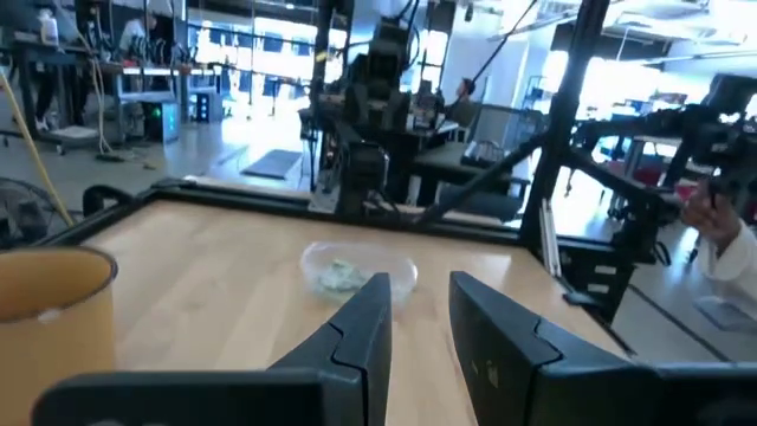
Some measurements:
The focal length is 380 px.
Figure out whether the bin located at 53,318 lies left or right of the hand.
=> left
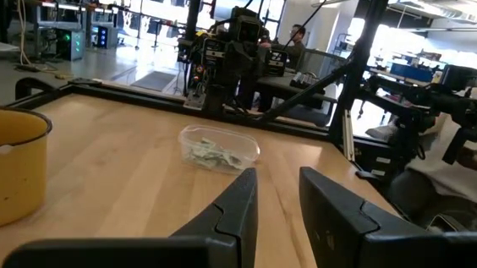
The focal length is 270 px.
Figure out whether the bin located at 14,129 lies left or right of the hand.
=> left
